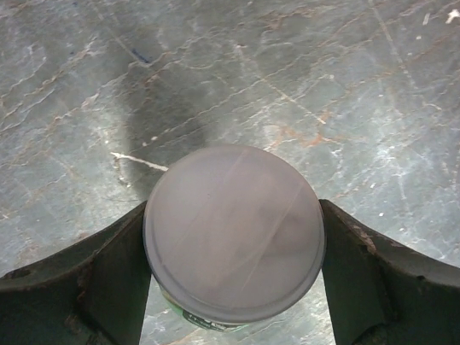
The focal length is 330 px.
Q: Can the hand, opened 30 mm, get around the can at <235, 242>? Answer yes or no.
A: No.
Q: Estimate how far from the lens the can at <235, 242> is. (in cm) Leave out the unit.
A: 11.6
